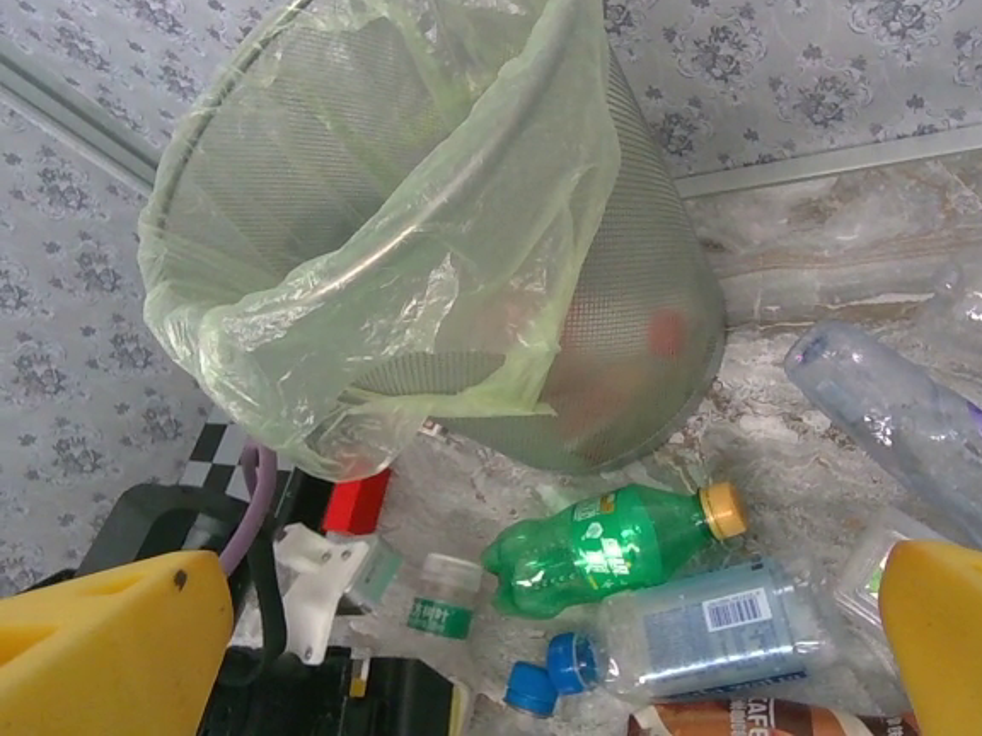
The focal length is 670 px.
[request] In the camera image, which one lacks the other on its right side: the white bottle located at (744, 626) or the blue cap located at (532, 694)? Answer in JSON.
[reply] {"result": "the white bottle"}
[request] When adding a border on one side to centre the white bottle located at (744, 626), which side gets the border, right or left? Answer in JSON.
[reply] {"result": "right"}
